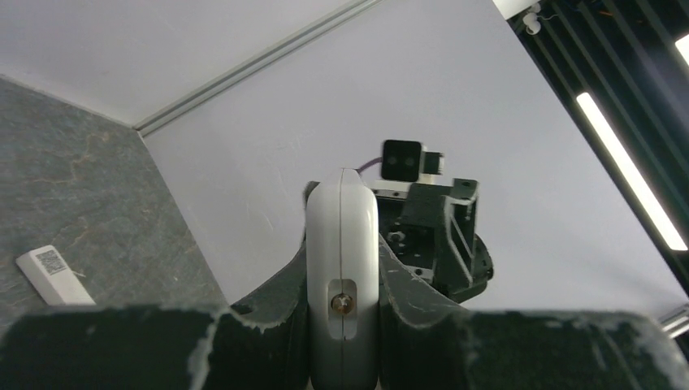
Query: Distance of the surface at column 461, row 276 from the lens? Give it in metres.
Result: Approx. 0.234 m
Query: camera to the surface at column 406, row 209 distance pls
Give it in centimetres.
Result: Approx. 29.8 cm
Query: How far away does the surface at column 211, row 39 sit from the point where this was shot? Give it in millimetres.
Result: Approx. 731 mm
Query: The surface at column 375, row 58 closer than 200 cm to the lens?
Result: Yes
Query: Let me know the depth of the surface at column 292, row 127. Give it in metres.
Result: Approx. 0.871 m
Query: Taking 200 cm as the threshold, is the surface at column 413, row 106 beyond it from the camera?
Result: No
